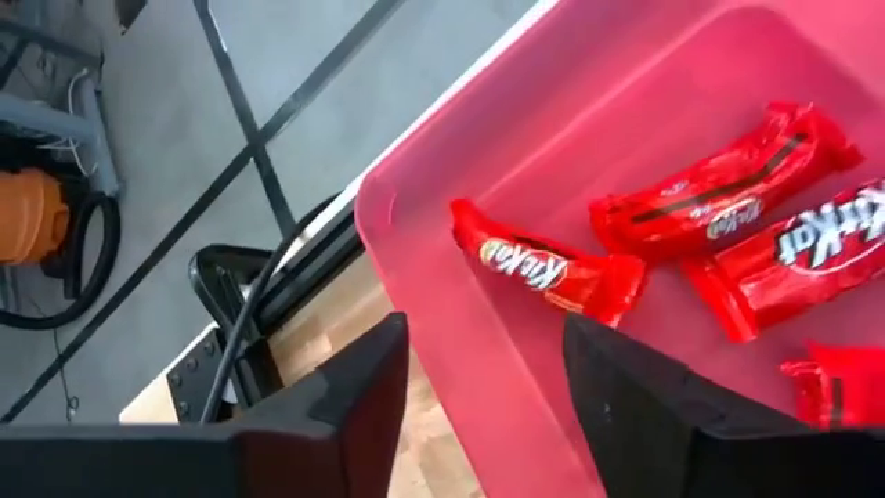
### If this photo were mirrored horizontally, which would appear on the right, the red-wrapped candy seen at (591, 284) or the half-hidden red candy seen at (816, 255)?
The red-wrapped candy.

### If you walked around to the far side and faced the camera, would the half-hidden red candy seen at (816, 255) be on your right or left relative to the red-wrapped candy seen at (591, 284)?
Left.

